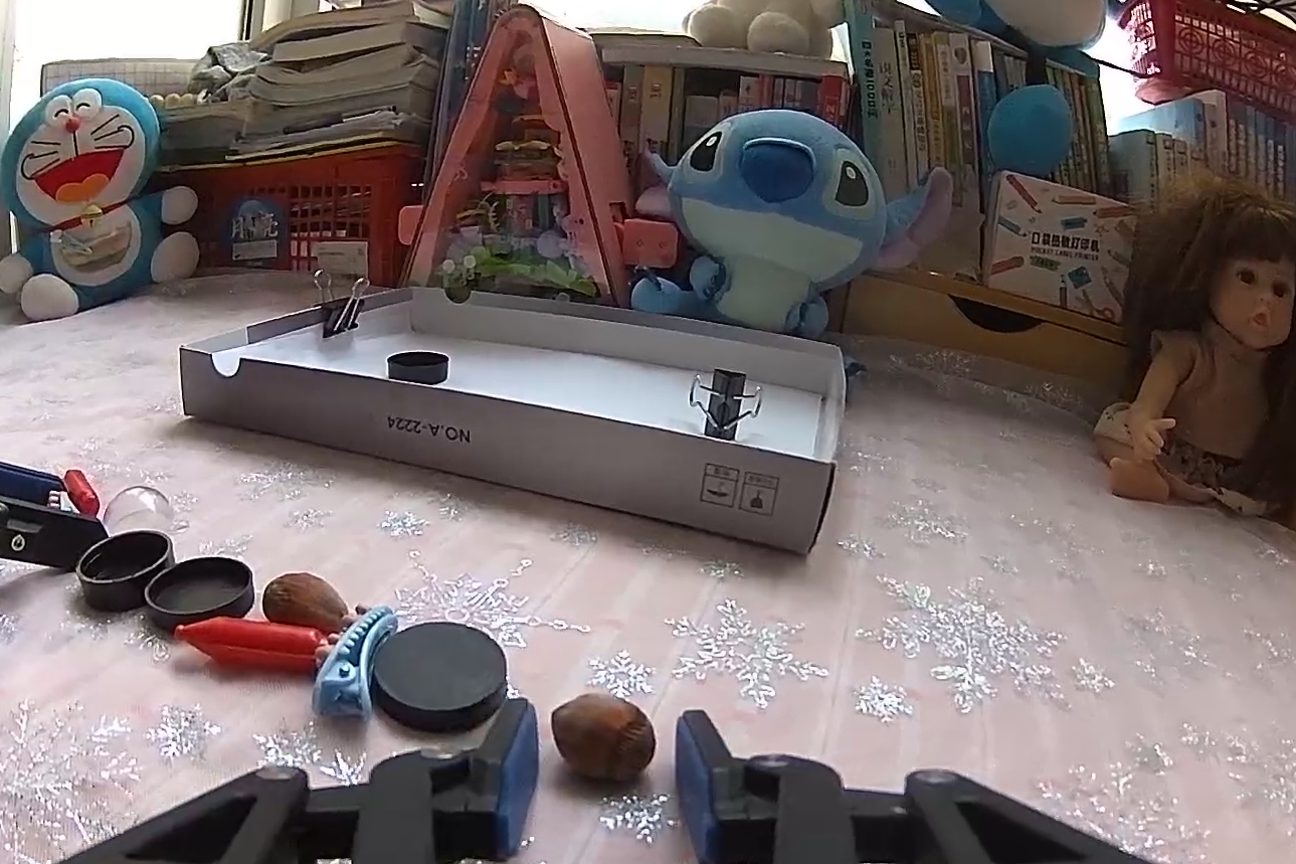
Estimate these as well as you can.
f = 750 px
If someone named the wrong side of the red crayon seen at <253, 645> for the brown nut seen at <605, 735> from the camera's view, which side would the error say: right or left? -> left
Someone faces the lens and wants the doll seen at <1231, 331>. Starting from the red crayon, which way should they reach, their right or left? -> left
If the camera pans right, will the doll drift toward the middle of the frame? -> yes
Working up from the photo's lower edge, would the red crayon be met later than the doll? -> no
